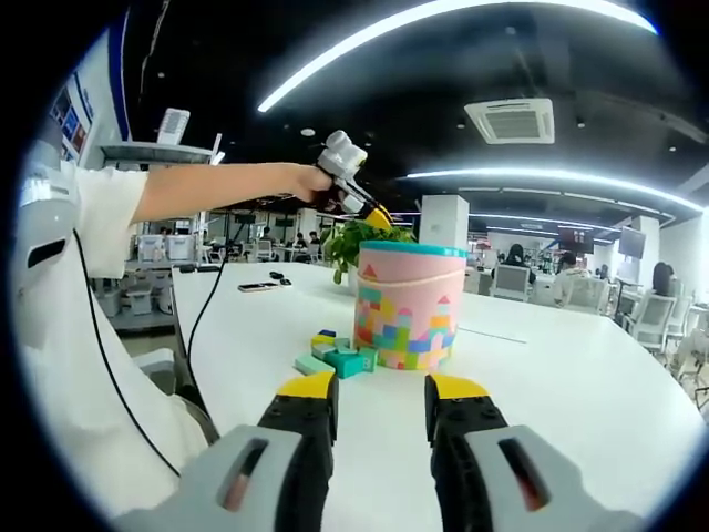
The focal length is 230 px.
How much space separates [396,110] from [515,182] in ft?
10.354

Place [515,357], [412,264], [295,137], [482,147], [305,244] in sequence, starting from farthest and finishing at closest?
1. [305,244]
2. [295,137]
3. [482,147]
4. [515,357]
5. [412,264]

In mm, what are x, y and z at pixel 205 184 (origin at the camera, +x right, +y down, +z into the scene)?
(-269, -138, 284)

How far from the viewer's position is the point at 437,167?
3.927 meters

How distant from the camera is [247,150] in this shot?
3512mm

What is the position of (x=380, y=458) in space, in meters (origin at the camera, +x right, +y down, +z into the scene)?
(0.007, 0.178, 0.167)

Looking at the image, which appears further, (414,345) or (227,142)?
(227,142)

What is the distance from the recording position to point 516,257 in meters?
2.513

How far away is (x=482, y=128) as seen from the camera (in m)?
2.113

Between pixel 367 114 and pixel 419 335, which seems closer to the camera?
pixel 419 335

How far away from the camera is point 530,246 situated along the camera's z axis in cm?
489.2

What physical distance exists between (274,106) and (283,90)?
0.529m

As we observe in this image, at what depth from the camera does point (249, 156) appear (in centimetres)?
380.4

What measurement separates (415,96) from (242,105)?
2269 millimetres

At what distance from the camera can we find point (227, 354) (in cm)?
32.1

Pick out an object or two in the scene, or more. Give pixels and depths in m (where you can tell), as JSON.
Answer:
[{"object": "white table", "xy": [554, 377], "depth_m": 0.288}, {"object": "phone", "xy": [257, 286], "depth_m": 0.850}, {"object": "cable", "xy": [197, 320]}, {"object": "leafy green plant", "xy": [363, 237]}, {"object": "pink bucket", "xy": [408, 310], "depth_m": 0.344}]

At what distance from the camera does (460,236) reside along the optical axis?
4.971 metres

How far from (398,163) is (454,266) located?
13.804ft
